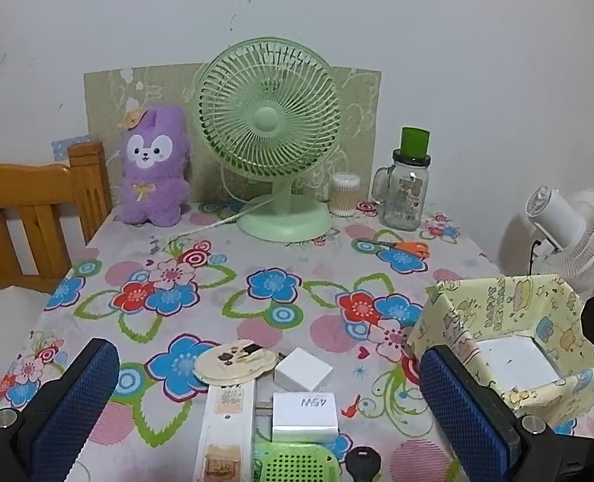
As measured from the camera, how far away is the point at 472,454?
2.82 inches

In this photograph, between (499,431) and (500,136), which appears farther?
(500,136)

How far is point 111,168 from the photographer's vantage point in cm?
66.1

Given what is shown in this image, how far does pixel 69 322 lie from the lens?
1.252 feet

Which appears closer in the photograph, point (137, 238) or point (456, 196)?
point (137, 238)

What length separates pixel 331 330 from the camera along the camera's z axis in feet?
1.370

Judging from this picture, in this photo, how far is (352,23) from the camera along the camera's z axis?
0.603 meters

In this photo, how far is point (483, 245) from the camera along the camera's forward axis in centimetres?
90.1

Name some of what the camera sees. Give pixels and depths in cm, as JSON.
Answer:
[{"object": "round green perforated speaker", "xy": [301, 472], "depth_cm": 25.0}]

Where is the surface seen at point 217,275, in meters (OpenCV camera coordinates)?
(-0.111, 0.049, 0.501)

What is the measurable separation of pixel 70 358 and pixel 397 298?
16.48 inches

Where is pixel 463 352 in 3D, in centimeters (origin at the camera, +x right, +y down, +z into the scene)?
(14.2, 9.4, 27.4)

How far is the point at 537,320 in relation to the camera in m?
0.384

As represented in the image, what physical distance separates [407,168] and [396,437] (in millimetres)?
457

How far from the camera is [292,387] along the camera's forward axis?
0.328m

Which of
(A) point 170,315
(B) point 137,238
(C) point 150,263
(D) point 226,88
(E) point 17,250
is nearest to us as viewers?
(A) point 170,315

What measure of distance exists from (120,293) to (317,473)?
1.135ft

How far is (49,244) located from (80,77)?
380mm
